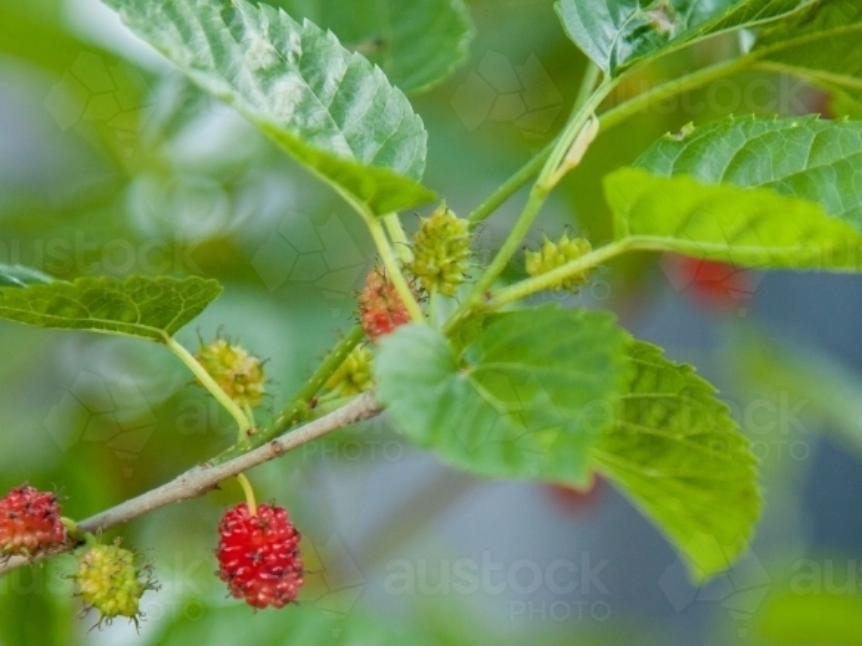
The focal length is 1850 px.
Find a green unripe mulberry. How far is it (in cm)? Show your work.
Location: (442, 252)
Opposite edges: (439, 292), (445, 205)
Span in the image = sqrt((445 - 439)^2 + (292 - 205)^2) = 87 px
Physical span: about 1.2 cm
Depth = focal length * physical span / span in the image = 1850 * 1.2 / 87 = 25.5 cm
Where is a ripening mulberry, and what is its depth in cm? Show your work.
Location: (260, 556)
Opposite edges: (241, 505), (279, 606)
Span in the image = sqrt((279 - 241)^2 + (606 - 505)^2) = 108 px
Physical span: about 1.5 cm
Depth = focal length * physical span / span in the image = 1850 * 1.5 / 108 = 25.7 cm
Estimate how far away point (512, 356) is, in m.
0.237
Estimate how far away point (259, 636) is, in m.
0.373
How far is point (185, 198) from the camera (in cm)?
44.0
